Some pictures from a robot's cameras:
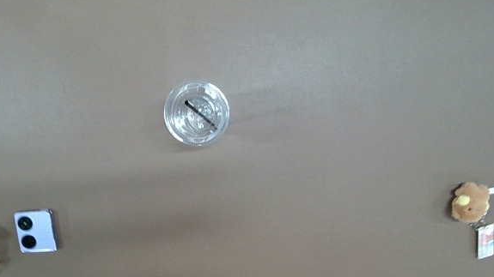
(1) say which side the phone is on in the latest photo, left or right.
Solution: left
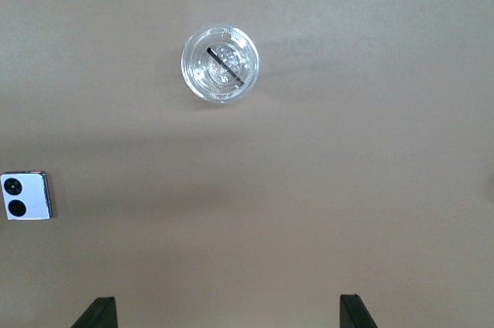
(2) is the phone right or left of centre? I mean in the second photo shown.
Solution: left
